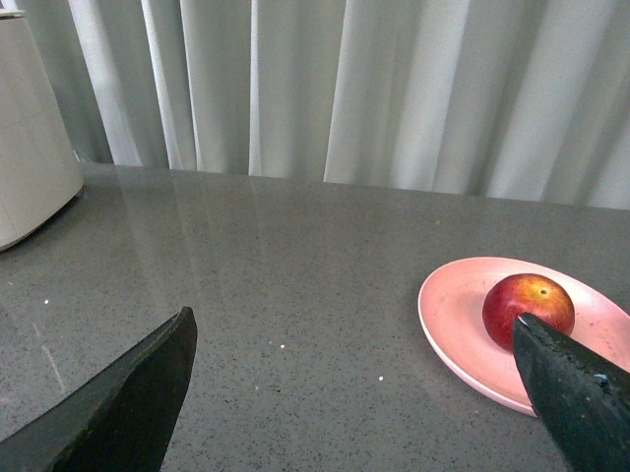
> Please say whether the apple at (535, 294) lies to the right of the robot's hand. (Y/N)
Y
> Is 20 cm more than the distance from the fingertips to the plate at (451, 297)? (Y/N)
N
> Tell me how much farther the gripper must advance to line up with the apple at (535, 294). In centimetres, please. Roughly is fine.
Looks like 22 cm.
